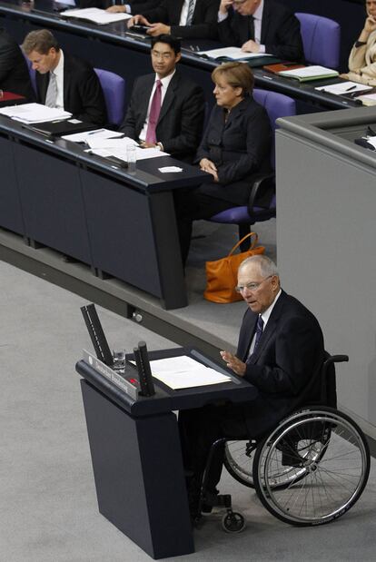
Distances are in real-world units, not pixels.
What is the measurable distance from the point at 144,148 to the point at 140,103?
39.3 inches

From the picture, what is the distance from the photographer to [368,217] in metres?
10.6

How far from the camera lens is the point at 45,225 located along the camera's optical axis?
15.4 metres

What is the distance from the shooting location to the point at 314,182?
37.1 feet

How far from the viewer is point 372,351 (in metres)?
10.9

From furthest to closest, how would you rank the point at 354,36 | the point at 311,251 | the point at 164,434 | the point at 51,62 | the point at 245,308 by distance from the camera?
the point at 354,36
the point at 51,62
the point at 245,308
the point at 311,251
the point at 164,434

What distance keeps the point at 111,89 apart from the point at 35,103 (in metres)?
0.60

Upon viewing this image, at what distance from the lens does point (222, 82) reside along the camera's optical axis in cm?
1414

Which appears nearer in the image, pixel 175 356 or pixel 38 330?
pixel 175 356

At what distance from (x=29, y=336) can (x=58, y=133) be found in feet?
5.05

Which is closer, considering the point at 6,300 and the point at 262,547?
the point at 262,547

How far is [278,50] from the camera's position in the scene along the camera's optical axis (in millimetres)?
17141

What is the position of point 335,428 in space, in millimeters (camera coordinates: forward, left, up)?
(9977, -592, -590)

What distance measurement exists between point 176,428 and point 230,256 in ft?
14.8

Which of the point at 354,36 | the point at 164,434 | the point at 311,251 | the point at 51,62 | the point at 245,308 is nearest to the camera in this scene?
the point at 164,434

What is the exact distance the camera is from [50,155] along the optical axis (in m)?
15.0

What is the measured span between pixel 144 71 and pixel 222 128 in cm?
461

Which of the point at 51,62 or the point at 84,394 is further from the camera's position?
the point at 51,62

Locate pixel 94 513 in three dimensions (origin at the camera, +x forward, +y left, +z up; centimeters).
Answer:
(1045, 39, -98)

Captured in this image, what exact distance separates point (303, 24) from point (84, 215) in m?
3.42

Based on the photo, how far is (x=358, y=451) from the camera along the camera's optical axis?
1132cm

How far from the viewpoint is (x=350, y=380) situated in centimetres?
1132

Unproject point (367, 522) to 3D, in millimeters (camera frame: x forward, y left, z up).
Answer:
(10102, -728, -981)
